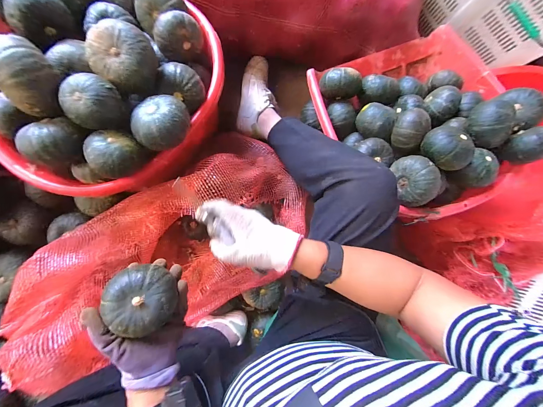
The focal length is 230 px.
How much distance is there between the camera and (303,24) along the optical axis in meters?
0.537

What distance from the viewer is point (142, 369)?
30.3cm

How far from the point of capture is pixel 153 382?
305mm

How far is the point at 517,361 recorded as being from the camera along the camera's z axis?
0.197 metres

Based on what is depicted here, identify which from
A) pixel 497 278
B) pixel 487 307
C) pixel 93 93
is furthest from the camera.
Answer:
pixel 497 278

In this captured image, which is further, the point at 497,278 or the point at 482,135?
the point at 497,278

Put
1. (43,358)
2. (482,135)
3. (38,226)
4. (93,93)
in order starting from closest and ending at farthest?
1. (93,93)
2. (43,358)
3. (482,135)
4. (38,226)

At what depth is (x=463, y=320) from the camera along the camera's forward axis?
0.835 ft

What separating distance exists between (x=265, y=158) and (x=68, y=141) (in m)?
0.385

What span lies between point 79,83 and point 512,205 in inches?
38.62

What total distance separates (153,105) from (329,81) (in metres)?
0.381

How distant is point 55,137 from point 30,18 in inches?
8.69

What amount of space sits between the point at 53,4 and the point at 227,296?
2.170 feet

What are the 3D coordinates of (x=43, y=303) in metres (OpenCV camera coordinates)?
(-0.448, 0.196, 0.458)

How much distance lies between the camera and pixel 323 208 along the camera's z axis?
16.91 inches

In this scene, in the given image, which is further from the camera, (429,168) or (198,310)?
(198,310)

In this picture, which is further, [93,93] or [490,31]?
[490,31]

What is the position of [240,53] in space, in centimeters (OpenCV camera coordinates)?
(-7.8, -37.5, 58.1)

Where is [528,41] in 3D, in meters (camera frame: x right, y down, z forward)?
(0.609, -0.384, 0.552)

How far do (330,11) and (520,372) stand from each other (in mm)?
652

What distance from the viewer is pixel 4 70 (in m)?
0.314

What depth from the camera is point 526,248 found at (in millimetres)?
669

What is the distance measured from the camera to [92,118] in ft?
1.173
